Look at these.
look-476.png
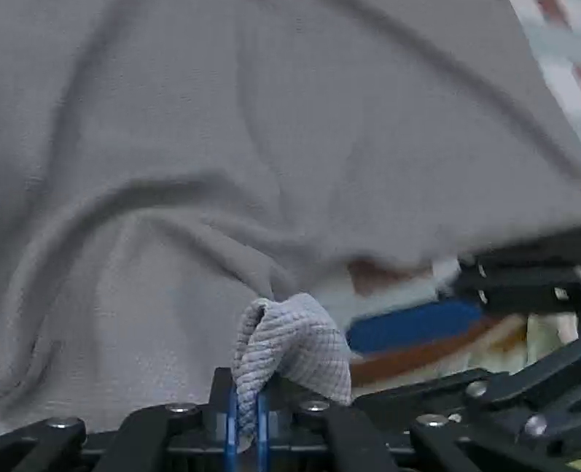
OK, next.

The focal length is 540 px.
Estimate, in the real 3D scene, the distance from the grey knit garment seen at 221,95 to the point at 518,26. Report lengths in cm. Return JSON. {"answer_cm": 39.0}
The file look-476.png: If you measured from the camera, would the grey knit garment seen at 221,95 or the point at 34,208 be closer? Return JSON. {"answer": "point at 34,208"}
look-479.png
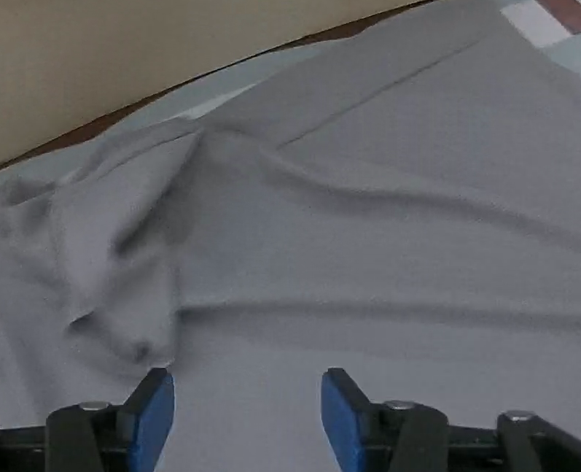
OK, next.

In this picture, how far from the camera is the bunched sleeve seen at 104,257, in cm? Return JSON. {"answer_cm": 35.4}
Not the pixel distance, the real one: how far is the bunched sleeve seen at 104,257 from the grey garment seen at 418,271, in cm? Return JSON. {"answer_cm": 22.4}
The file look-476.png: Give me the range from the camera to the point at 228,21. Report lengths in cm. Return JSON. {"answer_cm": 37.8}
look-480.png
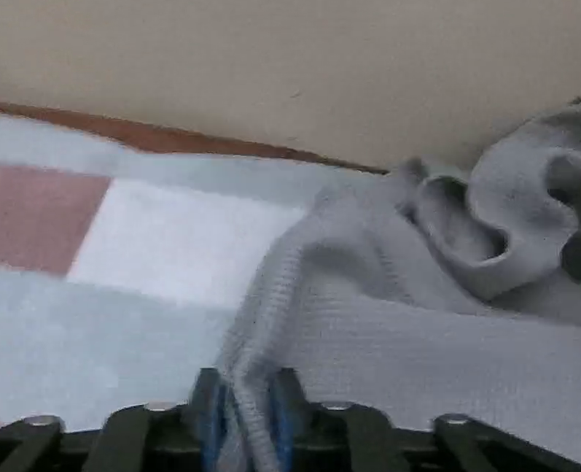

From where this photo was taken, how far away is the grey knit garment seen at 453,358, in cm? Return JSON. {"answer_cm": 18.4}
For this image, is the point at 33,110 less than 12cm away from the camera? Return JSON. {"answer": false}
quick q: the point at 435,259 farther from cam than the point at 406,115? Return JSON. {"answer": false}
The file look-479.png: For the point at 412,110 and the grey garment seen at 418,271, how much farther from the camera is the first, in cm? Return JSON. {"answer_cm": 7.4}
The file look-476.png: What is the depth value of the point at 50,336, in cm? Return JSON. {"answer_cm": 26.5}
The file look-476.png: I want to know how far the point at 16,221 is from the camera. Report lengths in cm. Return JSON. {"answer_cm": 27.8}
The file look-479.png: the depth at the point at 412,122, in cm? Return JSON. {"answer_cm": 45.9}
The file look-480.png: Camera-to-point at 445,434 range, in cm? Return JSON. {"answer_cm": 9.2}
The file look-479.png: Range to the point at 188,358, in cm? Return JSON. {"answer_cm": 35.5}
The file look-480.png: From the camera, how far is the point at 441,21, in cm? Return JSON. {"answer_cm": 23.6}
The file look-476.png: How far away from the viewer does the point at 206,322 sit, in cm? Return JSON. {"answer_cm": 27.8}
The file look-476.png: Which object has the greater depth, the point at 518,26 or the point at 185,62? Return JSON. {"answer": "point at 518,26"}
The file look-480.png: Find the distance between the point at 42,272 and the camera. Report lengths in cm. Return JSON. {"answer_cm": 18.4}
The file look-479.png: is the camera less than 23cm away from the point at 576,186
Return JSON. {"answer": false}
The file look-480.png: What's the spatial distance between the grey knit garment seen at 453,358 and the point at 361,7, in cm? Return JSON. {"answer_cm": 15.9}
